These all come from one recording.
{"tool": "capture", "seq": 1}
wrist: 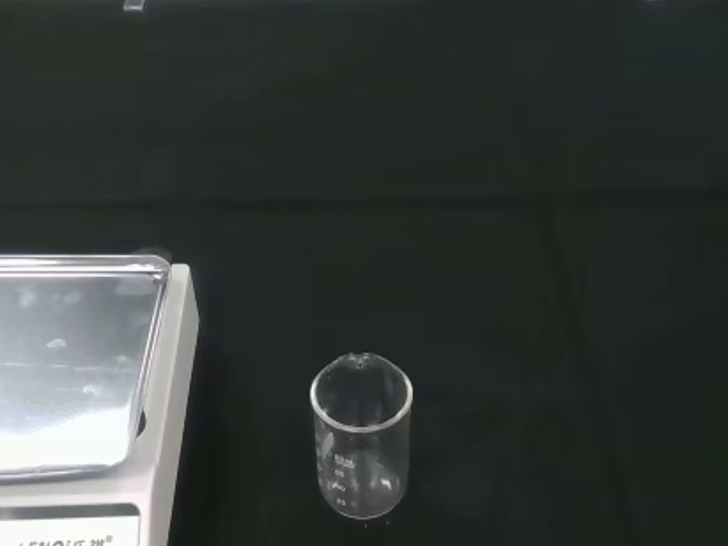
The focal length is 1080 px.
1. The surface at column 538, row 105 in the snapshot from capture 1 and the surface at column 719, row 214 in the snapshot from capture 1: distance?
0.185 meters
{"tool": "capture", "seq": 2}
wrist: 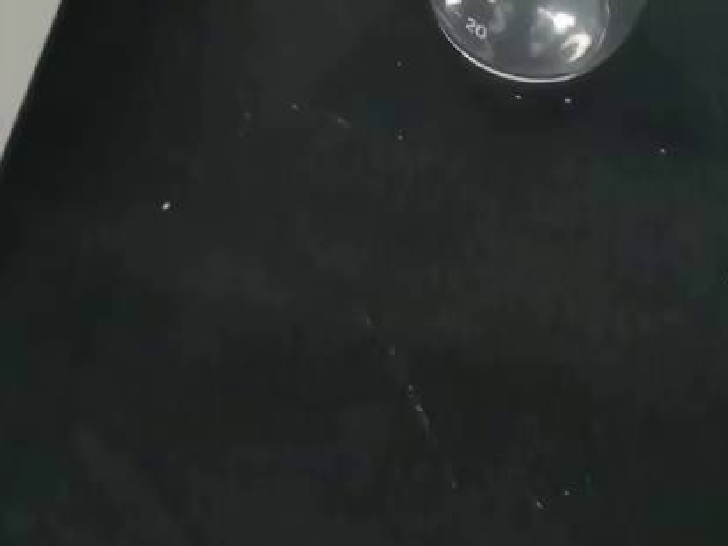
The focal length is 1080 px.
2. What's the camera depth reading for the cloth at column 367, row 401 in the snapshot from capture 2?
0.212 meters
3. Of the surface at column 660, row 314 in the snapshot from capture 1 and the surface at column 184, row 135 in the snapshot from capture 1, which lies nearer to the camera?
The surface at column 660, row 314 in the snapshot from capture 1
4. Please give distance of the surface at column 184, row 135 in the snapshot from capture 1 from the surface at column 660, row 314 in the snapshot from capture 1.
0.394 meters
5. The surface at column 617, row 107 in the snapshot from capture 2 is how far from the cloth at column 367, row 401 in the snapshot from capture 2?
0.093 meters
